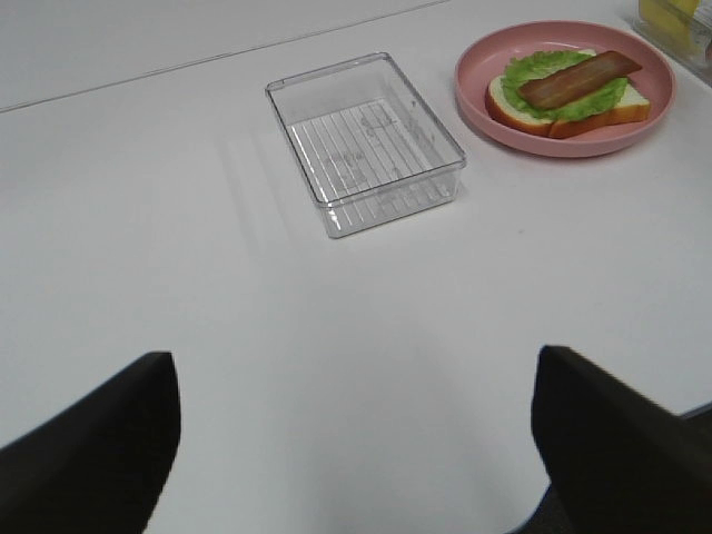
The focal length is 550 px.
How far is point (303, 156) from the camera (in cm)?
55.4
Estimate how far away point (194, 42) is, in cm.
71.3
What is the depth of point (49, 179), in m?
0.559
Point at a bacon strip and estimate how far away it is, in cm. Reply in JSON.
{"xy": [570, 83], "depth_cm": 54.0}
